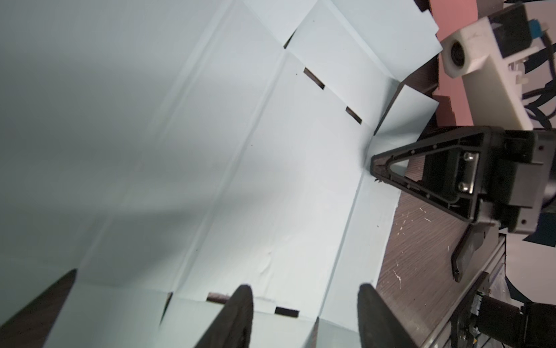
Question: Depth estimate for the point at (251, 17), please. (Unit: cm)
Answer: 13.1 cm

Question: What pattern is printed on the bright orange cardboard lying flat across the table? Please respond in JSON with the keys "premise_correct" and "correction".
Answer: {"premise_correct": false, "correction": "The flat cardboard is not bright orange; it is a pale, whitish blue, and no printed pattern is visible on it."}

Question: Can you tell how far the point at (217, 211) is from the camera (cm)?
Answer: 12.8 cm

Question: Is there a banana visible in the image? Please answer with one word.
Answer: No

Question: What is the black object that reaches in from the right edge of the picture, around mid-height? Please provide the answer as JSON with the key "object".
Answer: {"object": "robotic gripper"}

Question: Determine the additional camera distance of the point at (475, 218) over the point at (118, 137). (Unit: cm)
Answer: 4.8 cm

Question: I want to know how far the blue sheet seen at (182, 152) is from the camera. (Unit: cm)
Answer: 11.7 cm

